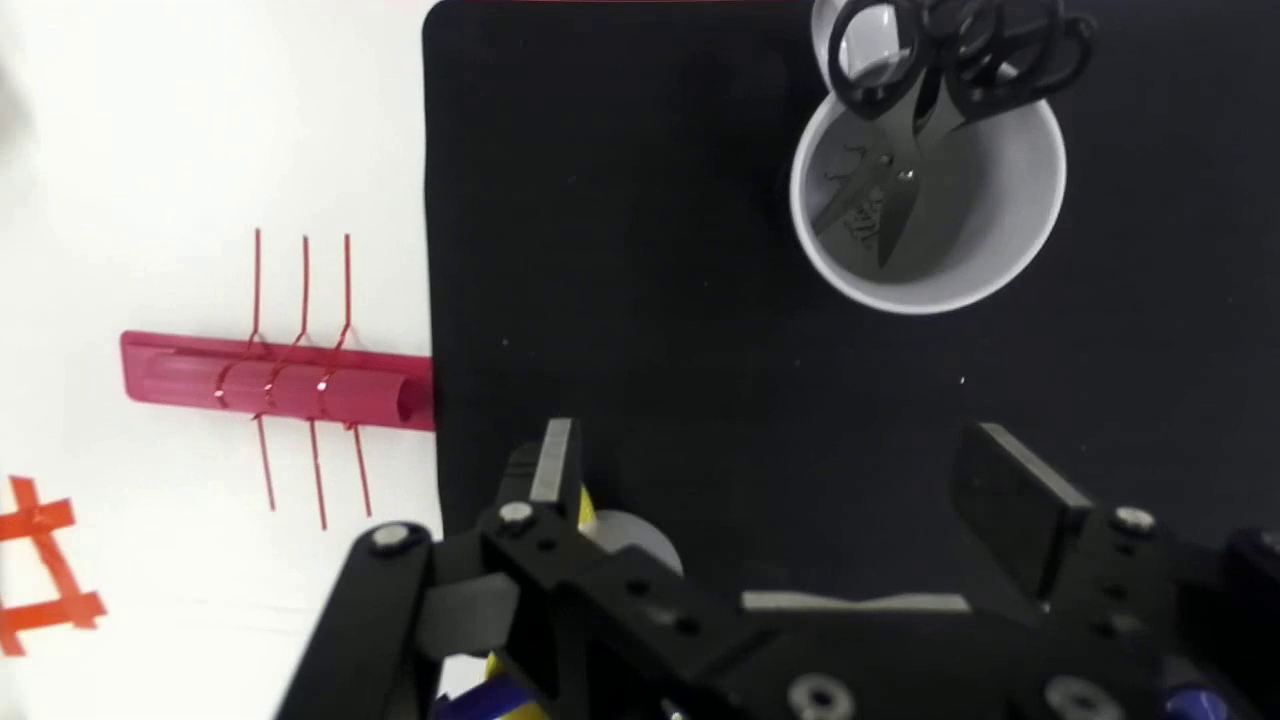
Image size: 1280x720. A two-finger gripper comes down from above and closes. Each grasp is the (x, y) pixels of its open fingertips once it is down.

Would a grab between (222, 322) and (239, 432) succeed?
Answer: Yes

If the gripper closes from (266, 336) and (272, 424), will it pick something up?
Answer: Yes

